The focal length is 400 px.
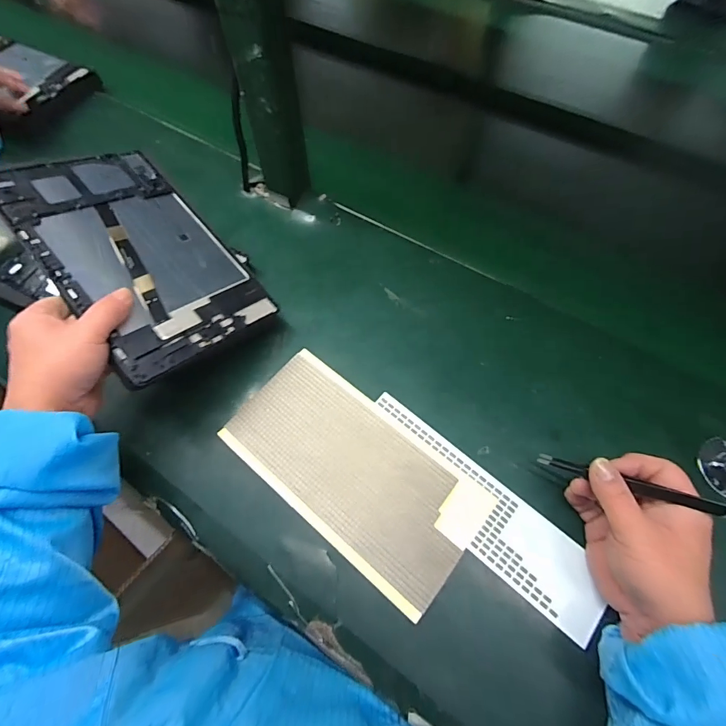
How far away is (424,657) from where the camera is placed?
31.1 centimetres

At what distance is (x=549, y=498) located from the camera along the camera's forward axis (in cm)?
35.6

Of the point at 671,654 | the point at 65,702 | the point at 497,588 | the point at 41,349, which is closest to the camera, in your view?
the point at 65,702

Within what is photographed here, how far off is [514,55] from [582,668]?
106.5 cm

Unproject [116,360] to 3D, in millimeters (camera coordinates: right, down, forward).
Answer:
(-196, -2, 315)

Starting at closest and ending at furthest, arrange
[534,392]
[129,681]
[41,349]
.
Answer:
[129,681] < [41,349] < [534,392]

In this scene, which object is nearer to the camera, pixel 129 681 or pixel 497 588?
pixel 129 681

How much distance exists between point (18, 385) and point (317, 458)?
23.3 centimetres

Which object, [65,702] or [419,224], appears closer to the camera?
[65,702]

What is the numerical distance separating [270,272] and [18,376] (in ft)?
0.84

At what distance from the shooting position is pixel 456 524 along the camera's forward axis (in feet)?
1.14

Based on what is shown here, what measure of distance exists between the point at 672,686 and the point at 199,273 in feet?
1.52

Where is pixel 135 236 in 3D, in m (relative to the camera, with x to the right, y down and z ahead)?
(-0.216, -0.120, 0.373)

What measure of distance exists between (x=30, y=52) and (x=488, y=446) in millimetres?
896

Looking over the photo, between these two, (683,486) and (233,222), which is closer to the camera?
(683,486)

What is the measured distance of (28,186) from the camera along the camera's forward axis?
351 mm

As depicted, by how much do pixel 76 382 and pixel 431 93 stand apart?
2.246 feet

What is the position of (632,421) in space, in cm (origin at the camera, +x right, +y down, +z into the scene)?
(26.0, 5.6, 39.2)

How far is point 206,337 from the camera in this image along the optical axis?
0.36 m

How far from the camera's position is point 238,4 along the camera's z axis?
12.54 inches

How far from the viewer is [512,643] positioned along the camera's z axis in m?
0.32

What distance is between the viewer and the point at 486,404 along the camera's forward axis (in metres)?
0.40

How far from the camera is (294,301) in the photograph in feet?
1.49
